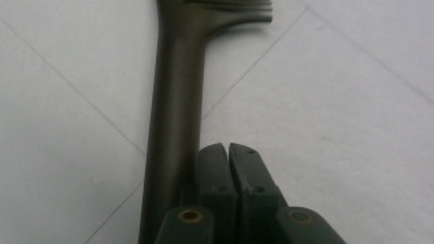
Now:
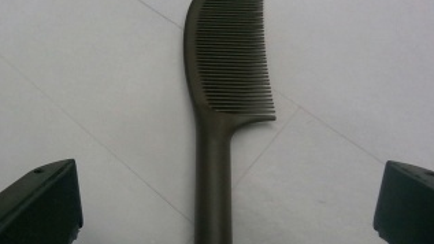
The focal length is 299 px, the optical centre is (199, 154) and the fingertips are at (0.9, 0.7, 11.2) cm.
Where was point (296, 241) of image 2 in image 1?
[285, 188]
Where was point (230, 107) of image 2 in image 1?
[210, 1]
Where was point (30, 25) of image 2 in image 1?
out of view
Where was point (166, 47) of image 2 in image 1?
out of view
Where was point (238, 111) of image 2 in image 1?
[221, 8]
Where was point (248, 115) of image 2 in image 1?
[234, 14]
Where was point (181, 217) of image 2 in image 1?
[134, 149]
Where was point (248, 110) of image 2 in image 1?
[234, 6]
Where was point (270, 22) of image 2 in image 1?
out of view
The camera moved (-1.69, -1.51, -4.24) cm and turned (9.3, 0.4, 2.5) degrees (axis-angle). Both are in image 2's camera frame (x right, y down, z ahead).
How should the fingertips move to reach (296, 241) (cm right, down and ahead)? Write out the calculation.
Same point in image 1: (285, 188)
Lens distortion: small
Corrected for the turn = (285, 188) rotated by (-9.3, -0.4, -2.5) degrees = (288, 234)
Parallax in x = 288 - 296 = -8 px, too small to triangulate
Depth ≈ 15.5 cm
Right of the camera = (x - centre x) · depth / focal length = (296 - 199) · 15.5 / 299 = 5.0 cm
Down from the camera = (y - centre y) · depth / focal length = (241 - 154) · 15.5 / 299 = 4.5 cm
Offset = (right, down, depth) - fingertips = (5.0, 4.5, 15.5) - (0.9, 0.7, 11.2) = (4.1, 3.8, 4.3) cm
Between the fingers? no
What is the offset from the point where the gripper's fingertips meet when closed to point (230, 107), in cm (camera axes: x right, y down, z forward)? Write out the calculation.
Same point in image 1: (210, 1)
Lens distortion: small
Corrected for the turn = (210, 1) rotated by (-9.3, -0.4, -2.5) degrees = (202, 58)
Parallax in y = 58 - 107 = -49 px
Pixels from centre = 58 - 154 = -96 px
Depth = (focal length · move down - pixels from centre · move ahead) / parallax = (299 · (-1.51) - (-96) · (-4.24)) / (-49) = (-451.49 - 407.04) / (-49) = -858.53 / (-49) = 17.5 cm
Right of the camera = (x - centre x) · depth / focal length = (230 - 199) · 17.5 / 299 = 1.8 cm
Down from the camera = (y - centre y) · depth / focal length = (107 - 154) · 17.5 / 299 = -2.8 cm
Offset = (right, down, depth) - fingertips = (1.8, -2.8, 17.5) - (0.9, 0.7, 11.2) = (0.9, -3.5, 6.3) cm
Between the fingers? no
